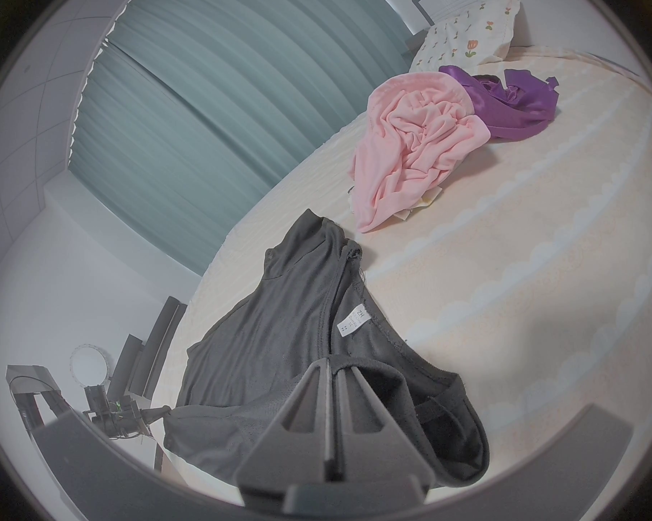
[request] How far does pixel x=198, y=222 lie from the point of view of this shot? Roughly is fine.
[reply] About 173 cm
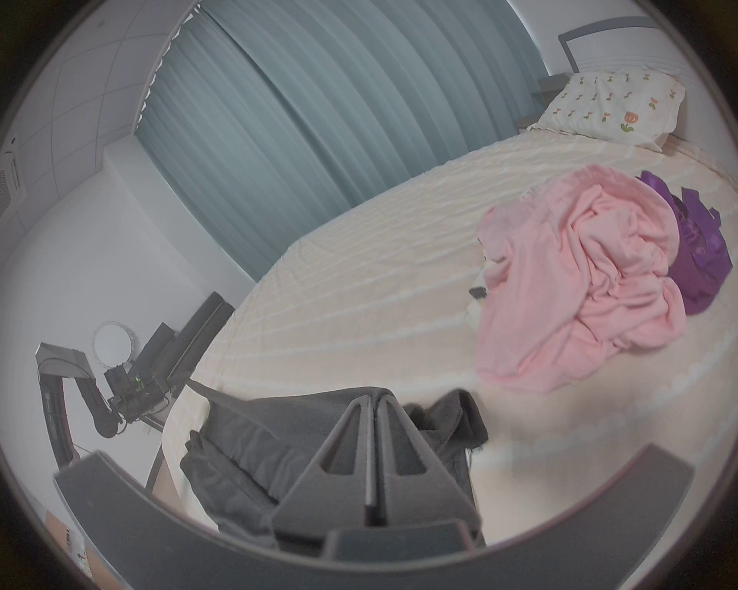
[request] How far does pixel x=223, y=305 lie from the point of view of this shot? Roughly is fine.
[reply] About 198 cm
